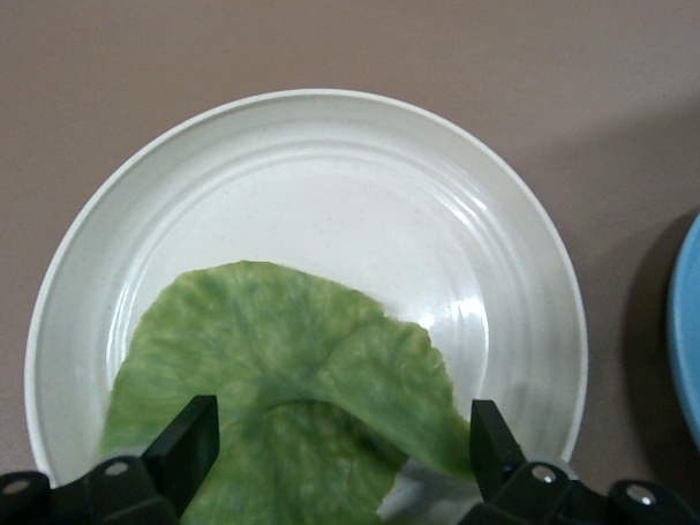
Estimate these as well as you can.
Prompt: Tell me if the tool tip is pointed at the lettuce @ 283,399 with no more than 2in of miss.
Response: yes

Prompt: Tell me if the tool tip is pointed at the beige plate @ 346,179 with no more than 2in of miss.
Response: no

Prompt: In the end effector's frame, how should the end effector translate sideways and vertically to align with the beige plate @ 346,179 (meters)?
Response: It's 0.002m left and 0.092m up.

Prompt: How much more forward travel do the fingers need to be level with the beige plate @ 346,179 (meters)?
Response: Close to 0.047m.

